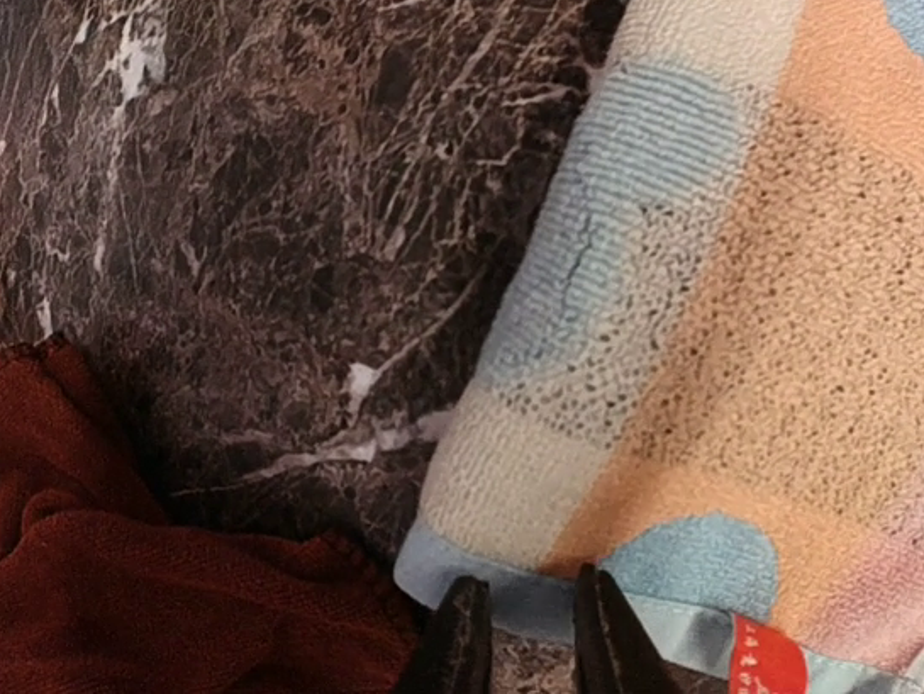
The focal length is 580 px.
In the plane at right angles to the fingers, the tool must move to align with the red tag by 46 mm to the right and 18 mm down.
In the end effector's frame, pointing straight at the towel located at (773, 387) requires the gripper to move up.
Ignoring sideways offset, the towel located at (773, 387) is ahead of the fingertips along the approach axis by 15 mm.
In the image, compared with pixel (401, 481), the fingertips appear lower.
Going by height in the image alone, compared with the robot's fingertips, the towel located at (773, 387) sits higher.
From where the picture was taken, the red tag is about 92 mm away.
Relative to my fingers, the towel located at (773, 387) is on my right.
